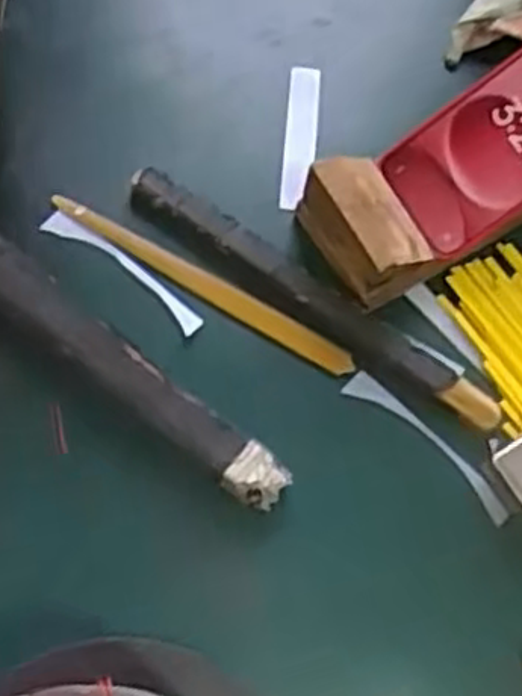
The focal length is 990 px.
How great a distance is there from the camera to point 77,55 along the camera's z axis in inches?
25.64

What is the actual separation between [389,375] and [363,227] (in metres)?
0.092

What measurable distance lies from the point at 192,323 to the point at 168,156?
131 mm

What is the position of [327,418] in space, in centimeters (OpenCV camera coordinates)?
(4.0, 4.2, 60.3)

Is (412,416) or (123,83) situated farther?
(123,83)

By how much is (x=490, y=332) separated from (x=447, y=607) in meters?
0.167

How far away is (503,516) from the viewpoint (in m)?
0.587

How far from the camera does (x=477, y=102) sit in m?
0.600

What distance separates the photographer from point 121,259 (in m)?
0.616

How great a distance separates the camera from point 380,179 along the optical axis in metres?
0.603

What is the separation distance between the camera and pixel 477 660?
0.565 m

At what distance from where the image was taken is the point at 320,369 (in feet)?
1.989

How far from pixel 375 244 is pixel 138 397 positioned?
0.164 metres

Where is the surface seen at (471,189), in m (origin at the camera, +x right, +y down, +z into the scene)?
(0.128, -0.097, 0.601)

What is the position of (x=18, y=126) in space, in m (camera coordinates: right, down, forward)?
(-0.155, -0.142, 0.624)

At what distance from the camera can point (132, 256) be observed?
2.018ft

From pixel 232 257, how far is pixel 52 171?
0.429 ft

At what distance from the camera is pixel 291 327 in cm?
60.8
